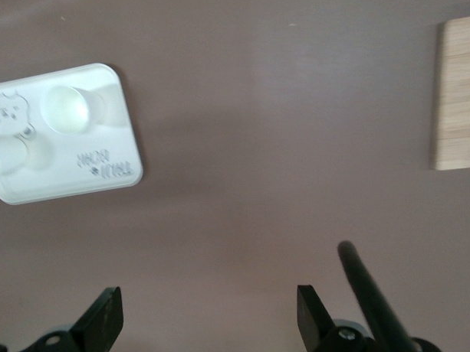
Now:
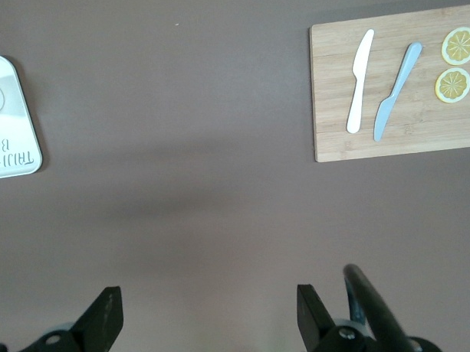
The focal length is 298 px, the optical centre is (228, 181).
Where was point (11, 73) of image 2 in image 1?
[113, 82]
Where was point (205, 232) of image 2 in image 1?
[308, 242]
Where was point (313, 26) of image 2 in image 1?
[449, 21]
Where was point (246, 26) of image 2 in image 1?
[369, 24]
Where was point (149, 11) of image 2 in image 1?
[262, 11]
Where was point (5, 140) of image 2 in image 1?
[104, 150]
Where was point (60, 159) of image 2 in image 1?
[160, 169]
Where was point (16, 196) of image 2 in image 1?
[113, 206]
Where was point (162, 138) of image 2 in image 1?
[269, 146]
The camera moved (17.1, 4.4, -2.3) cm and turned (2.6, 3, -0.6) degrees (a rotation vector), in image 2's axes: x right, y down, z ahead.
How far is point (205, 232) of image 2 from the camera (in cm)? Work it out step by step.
Same point in image 1: (308, 242)
Lens distortion: small
Corrected for the turn = (308, 242) rotated by (-2.6, -3, 0.6) degrees = (292, 256)
Shift in x = 292 − 205 = 87 px
Pixels from centre = 292 − 228 = 64 px
Depth = (focal length × move right − pixels from centre × move ahead) ÷ shift = (298 × 17.1 − 64 × (-2.3)) ÷ 87 = (5095.8 − (-147.2)) ÷ 87 = 5243 ÷ 87 = 60.3 cm
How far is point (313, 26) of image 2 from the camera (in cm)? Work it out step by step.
Same point in image 1: (449, 21)
Lens distortion: small
Corrected for the turn = (449, 21) rotated by (-2.6, -3, 0.6) degrees = (423, 45)
Shift in x = 423 − 313 = 110 px
Pixels from centre = 423 − 228 = 195 px
Depth = (focal length × move right − pixels from centre × move ahead) ÷ shift = (298 × 17.1 − 195 × (-2.3)) ÷ 110 = (5095.8 − (-448.5)) ÷ 110 = 5544.3 ÷ 110 = 50.4 cm
